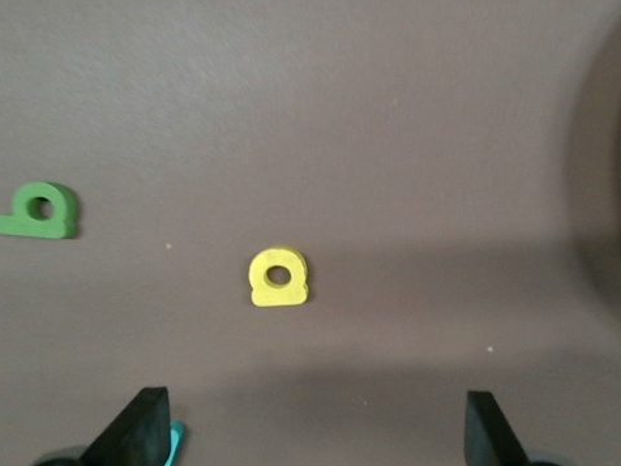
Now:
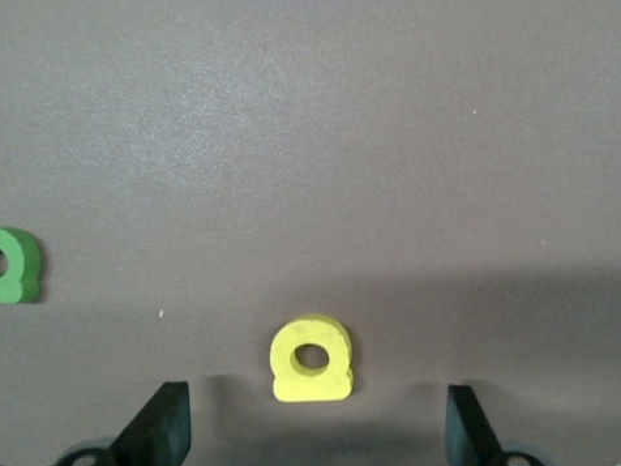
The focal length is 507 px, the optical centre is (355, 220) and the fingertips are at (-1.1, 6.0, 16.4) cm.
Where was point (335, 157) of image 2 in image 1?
[296, 132]
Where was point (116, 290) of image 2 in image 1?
[134, 229]
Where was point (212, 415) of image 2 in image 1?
[207, 318]
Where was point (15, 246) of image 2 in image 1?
[58, 196]
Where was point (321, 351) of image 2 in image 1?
[285, 271]
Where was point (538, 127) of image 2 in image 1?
[439, 114]
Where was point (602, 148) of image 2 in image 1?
[483, 130]
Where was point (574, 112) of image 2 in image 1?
[465, 103]
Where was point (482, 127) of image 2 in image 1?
[400, 113]
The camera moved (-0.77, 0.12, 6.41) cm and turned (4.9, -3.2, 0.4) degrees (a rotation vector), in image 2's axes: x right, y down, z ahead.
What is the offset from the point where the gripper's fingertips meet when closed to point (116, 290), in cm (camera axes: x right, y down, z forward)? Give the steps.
Same point in image 1: (134, 229)
Lens distortion: small
Without the rotation = (134, 229) rotated by (-4.9, 3.2, -0.4) degrees = (166, 273)
Shift in x = 166 - 116 = 50 px
Pixels from centre = 166 - 355 = -189 px
Depth = (focal length * move right - pixels from centre * move ahead) / shift = (507 * (-0.77) - (-189) * 6.41) / 50 = (-390.39 - (-1211.49)) / 50 = 821.1 / 50 = 16.4 cm
Right of the camera = (x - centre x) * depth / focal length = (116 - 355) * 16.4 / 507 = -7.7 cm
Down from the camera = (y - centre y) * depth / focal length = (290 - 220) * 16.4 / 507 = 2.3 cm
From the fingertips = (right, down, depth) - fingertips = (-7.7, 2.3, 16.4) - (-1.1, 6.0, 16.4) = (-6.6, -3.7, 0.0) cm
Between the fingers? no
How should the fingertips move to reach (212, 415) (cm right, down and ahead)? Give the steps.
Same point in image 1: (207, 318)
Lens distortion: small
Without the rotation = (207, 318) rotated by (-4.9, 3.2, -0.4) degrees = (235, 363)
Shift in y = 363 - 415 = -52 px
Pixels from centre = 363 - 220 = 143 px
Depth = (focal length * move down - pixels from centre * move ahead) / shift = (507 * 0.12 - 143 * 6.41) / (-52) = (60.84 - 916.63) / (-52) = -855.79 / (-52) = 16.5 cm
Right of the camera = (x - centre x) * depth / focal length = (212 - 355) * 16.5 / 507 = -4.7 cm
Down from the camera = (y - centre y) * depth / focal length = (415 - 220) * 16.5 / 507 = 6.3 cm
From the fingertips = (right, down, depth) - fingertips = (-4.7, 6.3, 16.5) - (-1.1, 6.0, 16.4) = (-3.6, 0.3, 0.1) cm
Between the fingers? maybe
